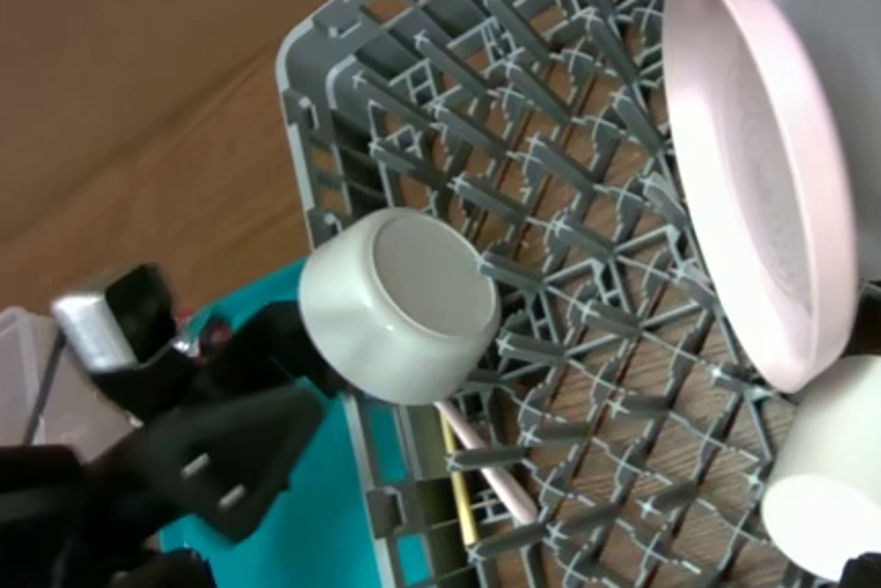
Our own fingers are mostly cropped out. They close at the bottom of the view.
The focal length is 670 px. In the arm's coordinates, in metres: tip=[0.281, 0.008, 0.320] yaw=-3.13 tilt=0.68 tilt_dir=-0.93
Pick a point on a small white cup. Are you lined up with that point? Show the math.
Small white cup: pixel (879, 441)
Where the gripper would land if lowered straight down: (766, 456)
Gap right in the picture ≈ 0.054 m
Gap up in the picture ≈ 0.012 m
Picture right, in the arm's axes = (cos(yaw), sin(yaw)) = (cos(-3.13), sin(-3.13)) = (-1.000, -0.012)
Picture up, in the arm's axes = (-sin(yaw), cos(yaw)) = (0.012, -1.000)
Move = gap right × picture right + gap up × picture up = 0.054 × (-1.000, -0.012) + 0.012 × (0.012, -1.000) = (-0.054, -0.013) m
Target = tip + move = (0.281, 0.008) + (-0.054, -0.013) = (0.227, -0.005) m
Distance to move = √((-0.054)² + (-0.013)²) = 0.056 m
Lined up (within 0.02 m)? 0.056 ≥ 0.02, so no
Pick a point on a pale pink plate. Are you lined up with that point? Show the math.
Pale pink plate: pixel (761, 158)
Where the gripper would land if lowered straight down: (766, 456)
Gap right in the picture ≈ 0.008 m
Gap up in the picture ≈ 0.154 m
Picture right, in the arm's axes = (cos(yaw), sin(yaw)) = (cos(-3.13), sin(-3.13)) = (-1.000, -0.012)
Picture up, in the arm's axes = (-sin(yaw), cos(yaw)) = (0.012, -1.000)
Move = gap right × picture right + gap up × picture up = 0.008 × (-1.000, -0.012) + 0.154 × (0.012, -1.000) = (-0.006, -0.154) m
Target = tip + move = (0.281, 0.008) + (-0.006, -0.154) = (0.275, -0.146) m
Distance to move = √((-0.006)² + (-0.154)²) = 0.154 m
Lined up (within 0.02 m)? 0.154 ≥ 0.02, so no
